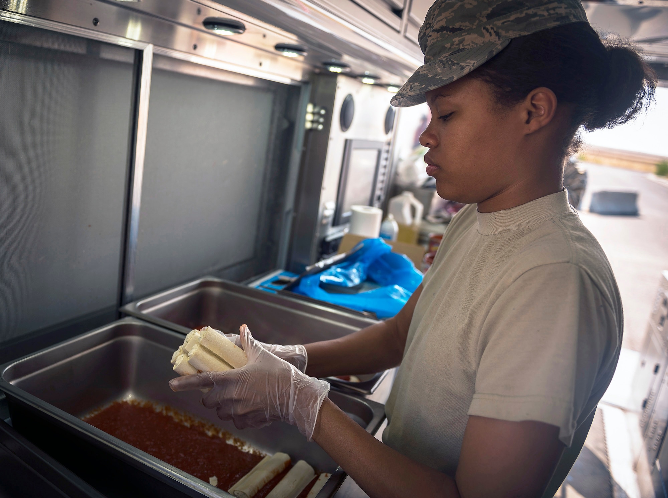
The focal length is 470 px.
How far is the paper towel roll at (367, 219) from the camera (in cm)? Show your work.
Edges: (349, 221), (381, 221)
Real span ≈ 20.0 cm
Span in pixels = 381 − 349 = 32 px
Depth = focal length × real span / span in pixels = 470 × 20.0 / 32 = 293.8 cm
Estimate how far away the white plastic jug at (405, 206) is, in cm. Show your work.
Edges: (388, 208), (423, 208)
Real span ≈ 27.4 cm
Span in pixels = 423 − 388 = 35 px
Depth = focal length × real span / span in pixels = 470 × 27.4 / 35 = 367.9 cm
